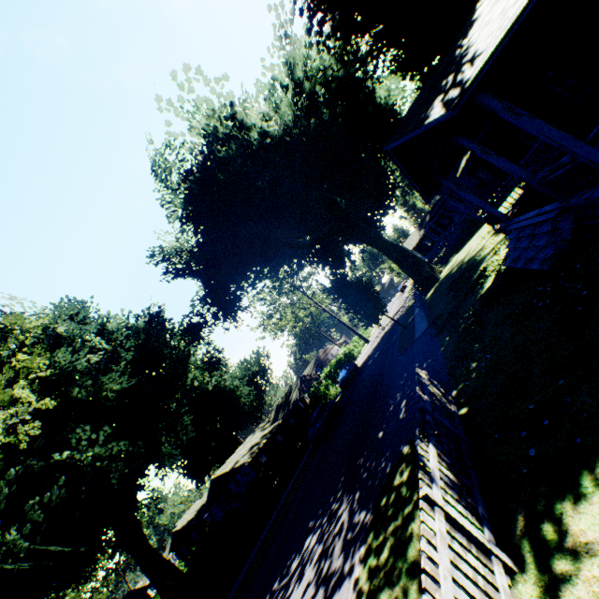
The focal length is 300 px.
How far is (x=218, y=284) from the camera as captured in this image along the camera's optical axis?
3084cm

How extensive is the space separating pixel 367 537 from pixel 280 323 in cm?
6412

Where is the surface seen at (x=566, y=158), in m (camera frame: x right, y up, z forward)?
(5.59, 2.95, 6.27)

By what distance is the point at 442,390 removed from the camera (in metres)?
8.03

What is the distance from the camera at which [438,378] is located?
1040 centimetres

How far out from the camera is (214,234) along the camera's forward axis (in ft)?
91.9

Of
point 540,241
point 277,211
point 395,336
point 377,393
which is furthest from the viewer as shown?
point 395,336

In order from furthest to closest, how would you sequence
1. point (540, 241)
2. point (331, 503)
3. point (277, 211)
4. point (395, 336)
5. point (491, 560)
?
point (395, 336), point (277, 211), point (331, 503), point (540, 241), point (491, 560)

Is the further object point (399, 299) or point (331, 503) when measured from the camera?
point (399, 299)

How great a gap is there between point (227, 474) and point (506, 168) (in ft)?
139

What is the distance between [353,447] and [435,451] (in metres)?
9.86

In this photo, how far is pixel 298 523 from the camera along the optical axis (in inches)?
520

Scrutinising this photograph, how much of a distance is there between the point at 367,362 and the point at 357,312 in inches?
401

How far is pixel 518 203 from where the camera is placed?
46.6 feet

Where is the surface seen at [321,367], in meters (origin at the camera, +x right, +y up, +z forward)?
(4.84, -14.94, 65.94)

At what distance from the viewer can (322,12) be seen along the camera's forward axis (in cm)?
1697

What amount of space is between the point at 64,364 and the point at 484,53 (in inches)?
1130

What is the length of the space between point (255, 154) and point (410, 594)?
1038 inches

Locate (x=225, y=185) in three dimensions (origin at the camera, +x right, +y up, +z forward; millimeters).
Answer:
(-5594, 8549, 22516)

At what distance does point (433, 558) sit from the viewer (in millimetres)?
3162

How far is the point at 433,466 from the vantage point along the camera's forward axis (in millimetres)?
4574

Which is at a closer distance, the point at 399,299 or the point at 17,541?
the point at 17,541

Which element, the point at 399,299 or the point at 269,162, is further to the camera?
the point at 399,299
